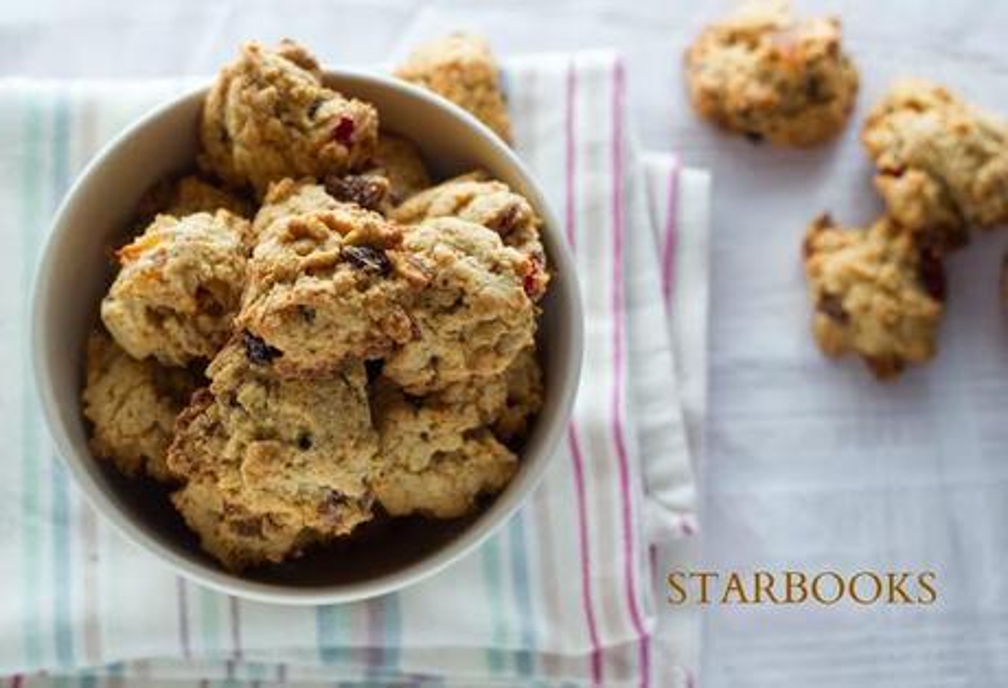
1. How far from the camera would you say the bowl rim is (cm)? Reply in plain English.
The distance between the camera and the bowl rim comes out to 60.9cm.
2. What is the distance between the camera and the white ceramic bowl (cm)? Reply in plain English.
The scene depth at the white ceramic bowl is 63.0cm.
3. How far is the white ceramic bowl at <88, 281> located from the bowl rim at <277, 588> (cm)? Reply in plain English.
Between the white ceramic bowl at <88, 281> and the bowl rim at <277, 588>, the distance is 11.1cm.
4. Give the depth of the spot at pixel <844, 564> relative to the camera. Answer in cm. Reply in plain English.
The spot at pixel <844, 564> lies at roughly 77.2cm from the camera.
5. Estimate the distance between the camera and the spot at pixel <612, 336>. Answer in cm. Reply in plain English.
The depth of the spot at pixel <612, 336> is 73.0cm.
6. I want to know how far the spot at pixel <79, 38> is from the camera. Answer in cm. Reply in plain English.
The distance from the camera to the spot at pixel <79, 38> is 77.9cm.
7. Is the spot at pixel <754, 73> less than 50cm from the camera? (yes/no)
no
